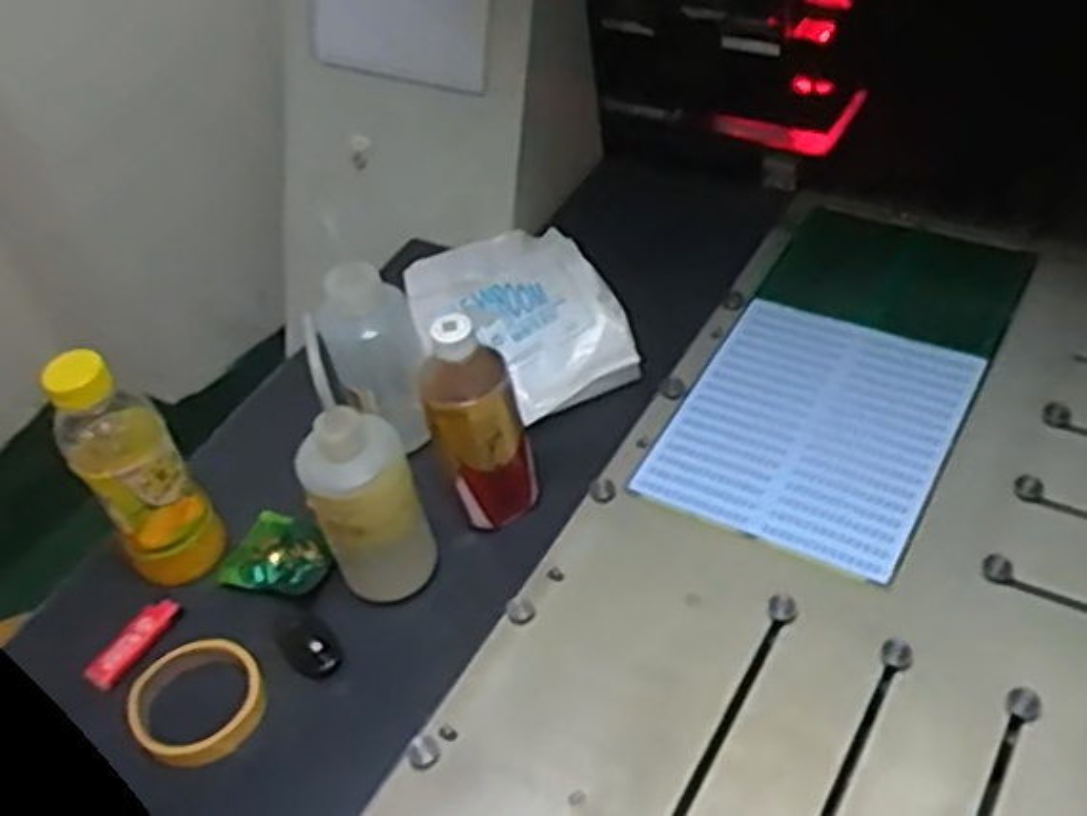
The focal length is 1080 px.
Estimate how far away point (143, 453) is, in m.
0.765
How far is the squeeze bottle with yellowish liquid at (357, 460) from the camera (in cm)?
76.5
